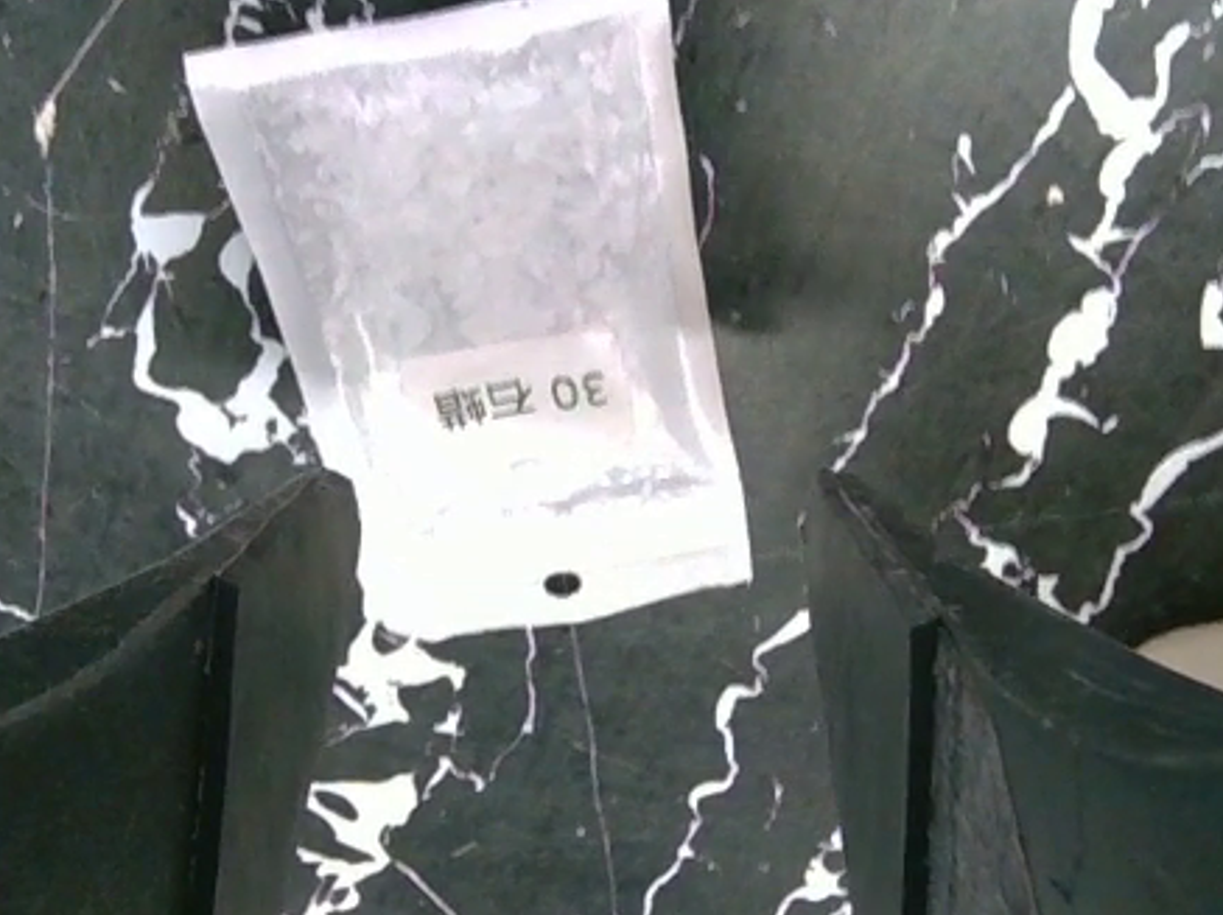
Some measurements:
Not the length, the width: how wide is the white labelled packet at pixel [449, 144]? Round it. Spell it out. Six centimetres
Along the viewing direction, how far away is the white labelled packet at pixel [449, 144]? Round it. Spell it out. Fifteen centimetres
